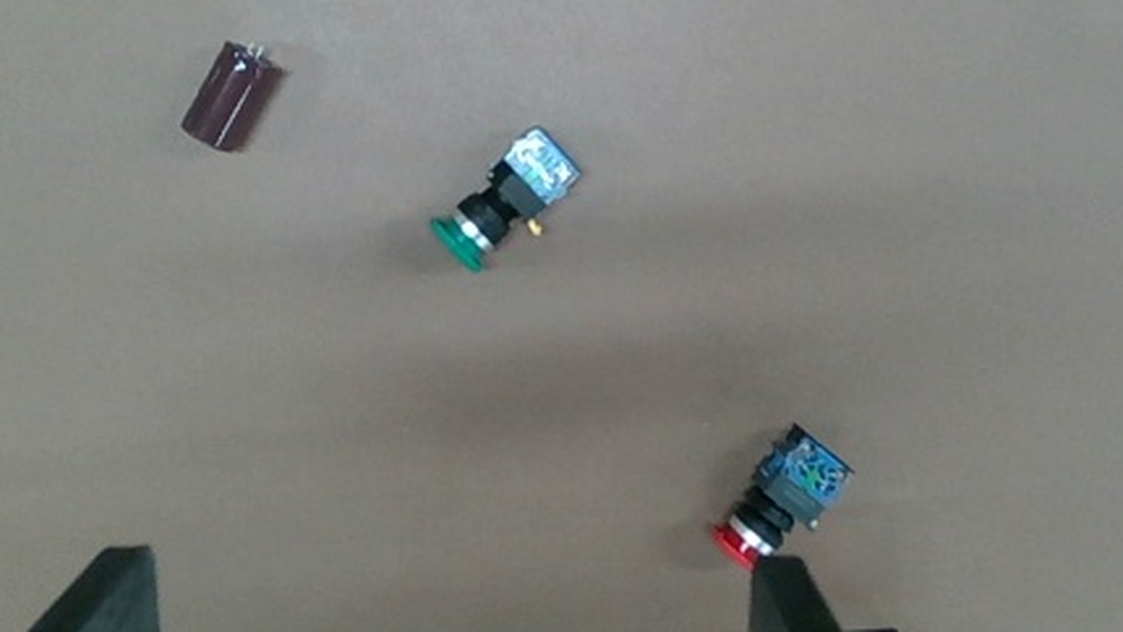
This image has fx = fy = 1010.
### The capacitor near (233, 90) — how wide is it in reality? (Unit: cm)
3.5 cm.

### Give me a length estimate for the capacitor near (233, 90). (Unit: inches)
2.2 in.

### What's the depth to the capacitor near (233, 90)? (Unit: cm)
51.4 cm.

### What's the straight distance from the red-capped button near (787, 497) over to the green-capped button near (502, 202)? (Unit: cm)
21.8 cm.

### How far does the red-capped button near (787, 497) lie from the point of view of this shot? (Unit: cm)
53.6 cm.

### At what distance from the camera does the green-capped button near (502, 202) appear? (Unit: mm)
520 mm.

